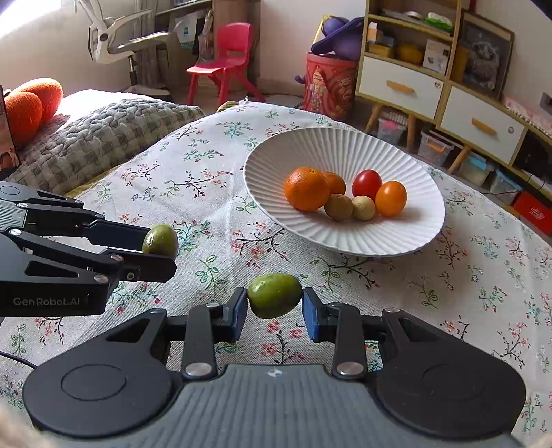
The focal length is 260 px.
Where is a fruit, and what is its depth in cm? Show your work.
Pixel: (273, 294)
Edge pixels: (269, 274), (281, 315)
Size in the image = sqrt((281 - 269)^2 + (315 - 274)^2) = 43 px
True size ≈ 2.4 cm
Distance from the camera = focal length * true size / size in the image = 260 * 2.4 / 43 = 14.5 cm
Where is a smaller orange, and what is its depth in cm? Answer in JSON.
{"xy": [336, 182], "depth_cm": 24.4}
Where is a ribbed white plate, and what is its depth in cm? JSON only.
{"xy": [342, 151], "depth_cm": 30.2}
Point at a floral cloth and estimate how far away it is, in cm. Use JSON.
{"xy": [480, 282], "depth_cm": 20.4}
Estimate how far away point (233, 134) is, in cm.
36.2
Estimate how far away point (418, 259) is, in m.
0.222
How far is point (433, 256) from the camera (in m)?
0.225
